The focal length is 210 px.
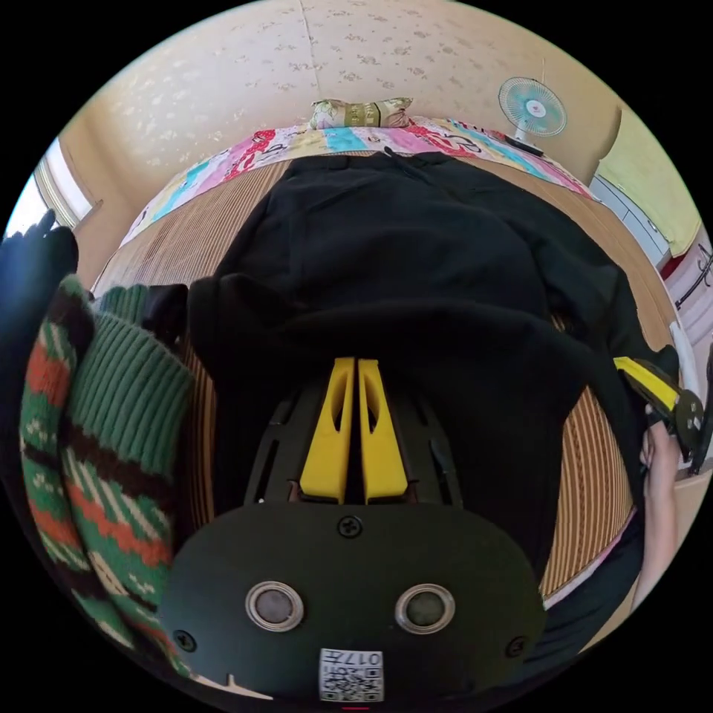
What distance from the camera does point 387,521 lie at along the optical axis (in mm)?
47

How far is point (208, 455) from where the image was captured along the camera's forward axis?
0.602ft

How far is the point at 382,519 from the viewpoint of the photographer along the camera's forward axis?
47 millimetres

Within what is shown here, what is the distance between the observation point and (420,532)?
1.73 inches

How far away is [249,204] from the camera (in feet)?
1.189

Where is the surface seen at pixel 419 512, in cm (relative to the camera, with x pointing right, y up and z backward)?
(1.7, -4.2, -4.9)

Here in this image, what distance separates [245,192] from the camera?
39.2 cm

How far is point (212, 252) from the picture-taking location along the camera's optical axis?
0.980 ft

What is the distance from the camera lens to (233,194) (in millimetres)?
399

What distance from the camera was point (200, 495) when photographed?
0.167m

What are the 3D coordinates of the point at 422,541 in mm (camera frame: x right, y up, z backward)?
(17, -47, -42)
